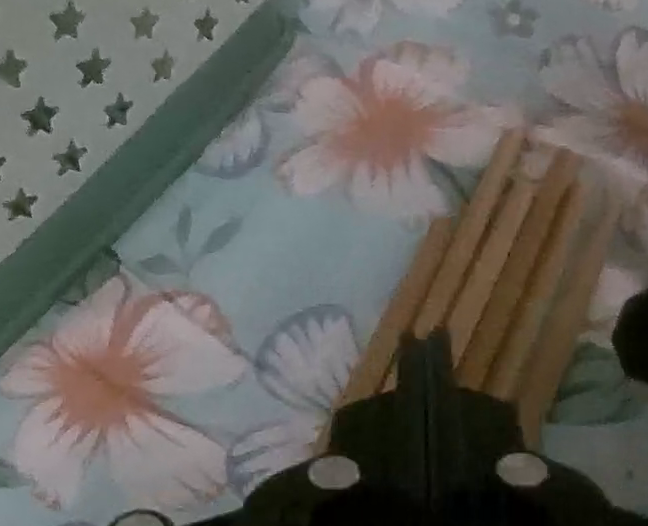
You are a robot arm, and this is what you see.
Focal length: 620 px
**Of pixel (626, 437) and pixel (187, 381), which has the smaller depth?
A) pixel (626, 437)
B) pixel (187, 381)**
A)

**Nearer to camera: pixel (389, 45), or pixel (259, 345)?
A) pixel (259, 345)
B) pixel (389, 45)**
A)

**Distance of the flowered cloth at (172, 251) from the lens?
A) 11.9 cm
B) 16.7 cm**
B)

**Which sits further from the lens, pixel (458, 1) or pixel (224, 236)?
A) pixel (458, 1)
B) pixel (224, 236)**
A)

